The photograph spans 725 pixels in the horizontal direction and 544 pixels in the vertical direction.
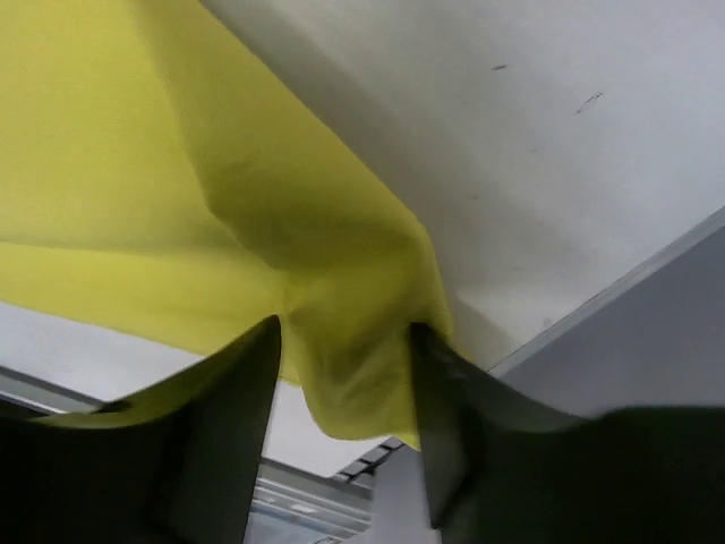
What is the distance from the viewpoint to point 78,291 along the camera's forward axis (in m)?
0.18

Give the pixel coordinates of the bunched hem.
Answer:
(357,363)

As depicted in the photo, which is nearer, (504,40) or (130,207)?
(504,40)

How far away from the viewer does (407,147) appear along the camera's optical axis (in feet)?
0.41

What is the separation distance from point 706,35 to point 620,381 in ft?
0.43

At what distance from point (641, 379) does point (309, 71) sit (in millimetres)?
168

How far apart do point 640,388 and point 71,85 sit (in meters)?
0.22

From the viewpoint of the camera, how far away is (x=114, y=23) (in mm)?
104

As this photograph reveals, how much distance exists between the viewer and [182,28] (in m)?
0.10

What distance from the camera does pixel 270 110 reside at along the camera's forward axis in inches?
4.48

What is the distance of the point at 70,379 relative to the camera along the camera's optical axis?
24.7 centimetres

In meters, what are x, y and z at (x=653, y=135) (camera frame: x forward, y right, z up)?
(0.112, 0.074, 0.037)

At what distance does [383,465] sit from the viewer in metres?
0.32

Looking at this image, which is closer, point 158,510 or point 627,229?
point 158,510

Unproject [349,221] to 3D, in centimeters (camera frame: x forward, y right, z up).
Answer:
(13.2, -0.4, 1.7)

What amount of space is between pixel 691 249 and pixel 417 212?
0.09 m

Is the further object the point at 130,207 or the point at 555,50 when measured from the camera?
the point at 130,207

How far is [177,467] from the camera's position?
0.210ft
